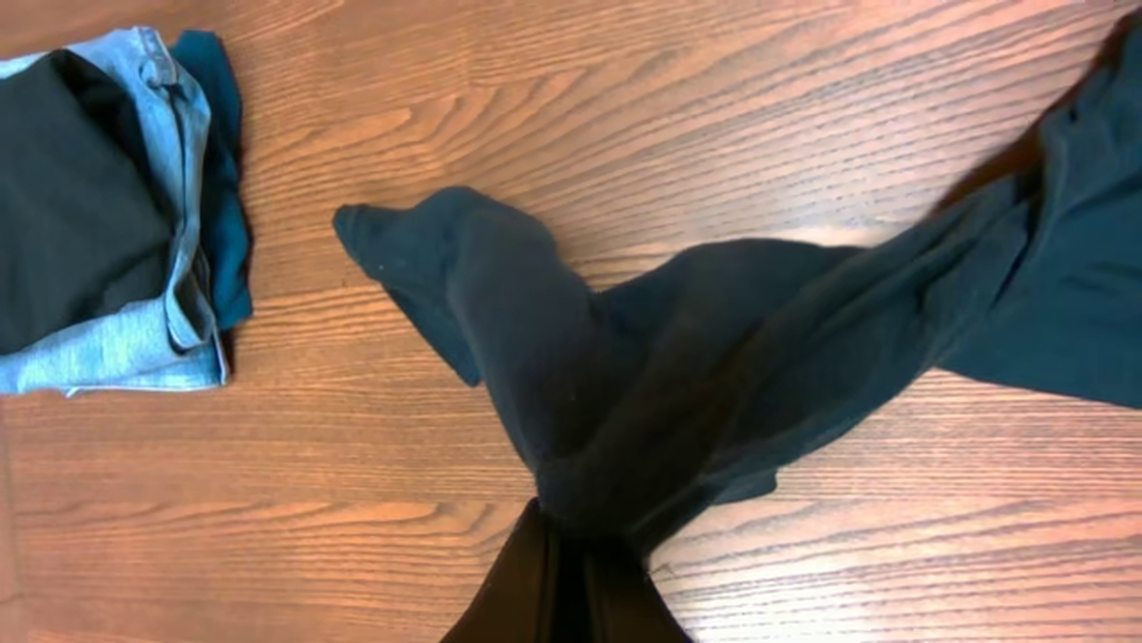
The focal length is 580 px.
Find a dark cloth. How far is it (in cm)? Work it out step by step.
Location: (84, 208)
Endpoints: (86, 61), (86, 318)
Apparent size = 318 - 61 = 257 px
Physical size: about 16.5 cm
Depth = focal length * physical size / apparent size = 580 * 16.5 / 257 = 37.2 cm
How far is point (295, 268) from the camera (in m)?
0.44
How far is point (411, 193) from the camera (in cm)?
41.4
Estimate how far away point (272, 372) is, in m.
0.46
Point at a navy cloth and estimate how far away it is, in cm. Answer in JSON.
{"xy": [787, 315], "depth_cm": 31.8}
